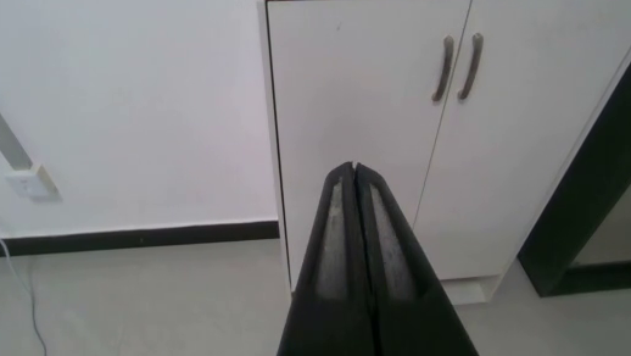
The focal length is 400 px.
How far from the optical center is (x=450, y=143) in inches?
25.69

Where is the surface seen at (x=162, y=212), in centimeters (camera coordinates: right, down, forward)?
(-42.0, 9.6, 109.6)

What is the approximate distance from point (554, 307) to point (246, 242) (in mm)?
889

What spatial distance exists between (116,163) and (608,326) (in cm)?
134.4

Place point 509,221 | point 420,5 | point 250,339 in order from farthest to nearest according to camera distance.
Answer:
point 250,339, point 509,221, point 420,5

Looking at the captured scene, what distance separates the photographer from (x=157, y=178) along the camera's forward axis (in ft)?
3.33

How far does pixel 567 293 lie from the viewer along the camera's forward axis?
1.09 m

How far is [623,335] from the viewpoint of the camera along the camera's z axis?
1.02 metres

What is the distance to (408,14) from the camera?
496mm

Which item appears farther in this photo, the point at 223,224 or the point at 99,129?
the point at 223,224

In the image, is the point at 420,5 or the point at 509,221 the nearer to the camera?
the point at 420,5

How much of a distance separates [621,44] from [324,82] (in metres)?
0.43

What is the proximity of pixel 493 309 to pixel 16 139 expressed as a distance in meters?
1.25

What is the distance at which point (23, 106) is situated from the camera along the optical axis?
85.0cm

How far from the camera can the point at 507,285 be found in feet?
3.65

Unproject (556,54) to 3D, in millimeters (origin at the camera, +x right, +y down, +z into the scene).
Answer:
(340, -175, 564)

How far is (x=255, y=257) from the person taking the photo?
1149 millimetres

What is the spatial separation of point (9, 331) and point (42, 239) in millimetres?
244

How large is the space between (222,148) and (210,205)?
0.668 ft

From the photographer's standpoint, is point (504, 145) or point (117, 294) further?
point (117, 294)

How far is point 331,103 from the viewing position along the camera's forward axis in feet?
1.86

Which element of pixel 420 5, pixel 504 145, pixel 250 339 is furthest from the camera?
pixel 250 339

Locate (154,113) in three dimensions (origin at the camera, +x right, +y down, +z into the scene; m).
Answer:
(-0.357, -0.141, 0.891)
